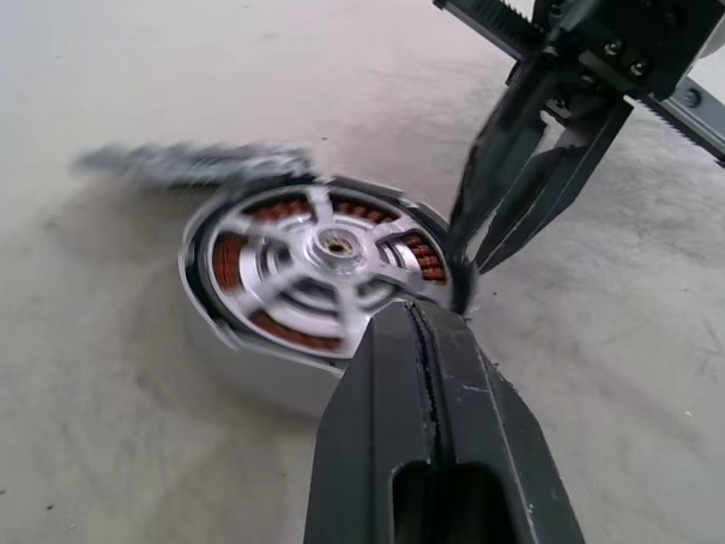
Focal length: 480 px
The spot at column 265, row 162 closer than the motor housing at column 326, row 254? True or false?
False.
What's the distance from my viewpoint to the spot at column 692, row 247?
21.0 cm.
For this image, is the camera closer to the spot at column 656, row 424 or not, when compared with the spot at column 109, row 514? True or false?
False.
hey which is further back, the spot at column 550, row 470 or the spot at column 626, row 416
The spot at column 626, row 416.
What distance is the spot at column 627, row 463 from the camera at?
13.4 cm.
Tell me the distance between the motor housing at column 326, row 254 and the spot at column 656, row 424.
11.8 cm.
